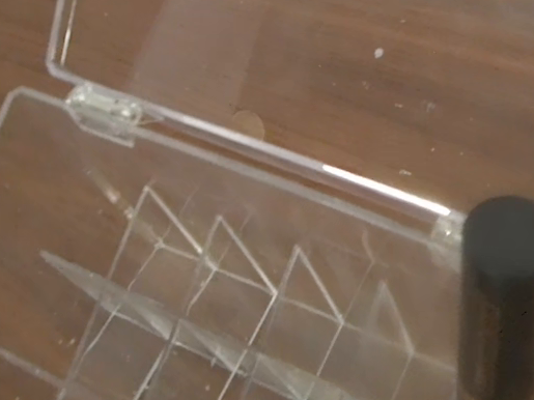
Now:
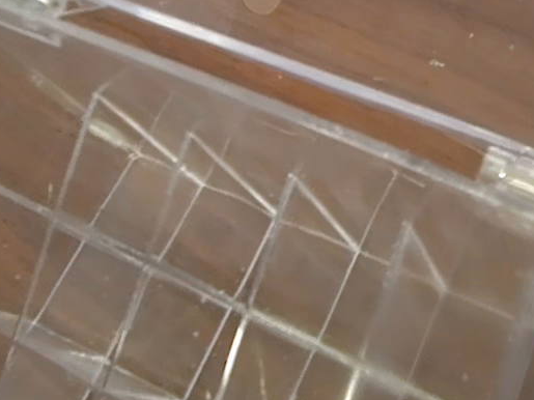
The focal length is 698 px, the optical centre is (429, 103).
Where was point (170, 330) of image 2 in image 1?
[180, 392]
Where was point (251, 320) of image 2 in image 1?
[252, 380]
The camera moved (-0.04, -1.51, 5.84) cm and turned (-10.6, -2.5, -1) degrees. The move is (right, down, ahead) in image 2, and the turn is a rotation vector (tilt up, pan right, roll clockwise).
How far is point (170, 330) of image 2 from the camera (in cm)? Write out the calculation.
Same point in image 1: (180, 392)
Lens distortion: small, but non-square pixels can throw off triangulation
Depth ≈ 21.6 cm
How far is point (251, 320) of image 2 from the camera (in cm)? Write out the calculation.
Same point in image 1: (252, 380)
Lens distortion: small, but non-square pixels can throw off triangulation
Depth ≈ 21.4 cm
